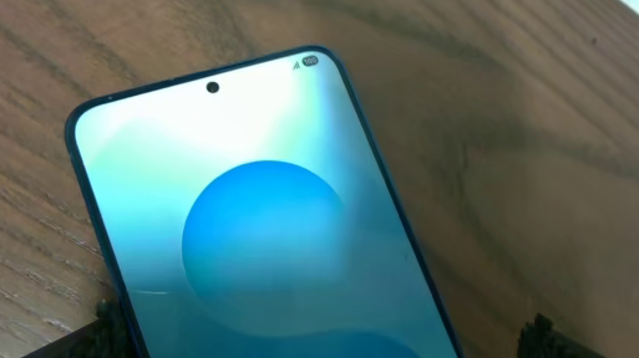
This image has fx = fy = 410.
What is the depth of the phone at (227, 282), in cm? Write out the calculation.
Real span ≈ 7.8 cm
Edge pixels: (128, 317), (405, 220)
Span in pixels = √((405 − 128)² + (317 − 220)²) = 293 px
Distance = focal length × real span ÷ span in pixels = 410 × 7.8 ÷ 293 = 10.9 cm
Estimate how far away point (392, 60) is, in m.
0.135
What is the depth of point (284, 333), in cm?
10.4
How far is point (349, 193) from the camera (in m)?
0.116
